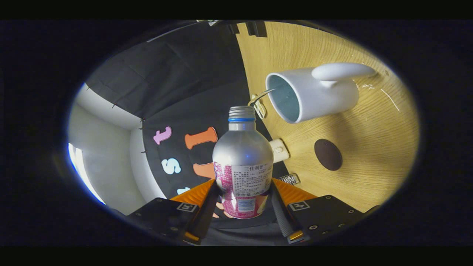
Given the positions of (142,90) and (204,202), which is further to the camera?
(142,90)

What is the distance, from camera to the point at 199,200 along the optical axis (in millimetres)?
88

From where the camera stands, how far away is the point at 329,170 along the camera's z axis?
0.599 ft

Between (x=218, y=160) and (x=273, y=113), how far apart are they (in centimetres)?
34.8

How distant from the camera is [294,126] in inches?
11.23

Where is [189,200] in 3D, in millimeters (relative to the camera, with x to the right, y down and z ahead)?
(-44, 63, 86)

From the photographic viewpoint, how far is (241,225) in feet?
2.550

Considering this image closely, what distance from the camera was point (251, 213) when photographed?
4.40 inches

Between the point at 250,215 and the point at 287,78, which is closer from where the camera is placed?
the point at 287,78

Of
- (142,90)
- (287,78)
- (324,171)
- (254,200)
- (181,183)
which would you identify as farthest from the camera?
(181,183)

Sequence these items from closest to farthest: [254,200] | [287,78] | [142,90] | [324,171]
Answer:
[287,78] → [254,200] → [324,171] → [142,90]

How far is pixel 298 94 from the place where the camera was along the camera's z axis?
0.076 m

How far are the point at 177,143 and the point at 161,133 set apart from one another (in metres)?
0.249

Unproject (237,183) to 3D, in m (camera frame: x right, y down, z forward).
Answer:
(-0.002, 0.048, 0.103)

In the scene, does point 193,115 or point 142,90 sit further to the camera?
point 193,115

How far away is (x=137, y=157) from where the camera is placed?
52.21 inches

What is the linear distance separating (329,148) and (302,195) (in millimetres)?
131

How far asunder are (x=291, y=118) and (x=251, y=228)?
1126 millimetres

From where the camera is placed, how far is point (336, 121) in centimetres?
12.4

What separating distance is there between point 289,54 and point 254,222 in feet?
3.817

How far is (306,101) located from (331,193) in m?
0.265

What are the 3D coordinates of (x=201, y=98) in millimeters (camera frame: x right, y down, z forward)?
(-313, -378, 937)

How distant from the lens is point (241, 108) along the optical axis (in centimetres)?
10.8
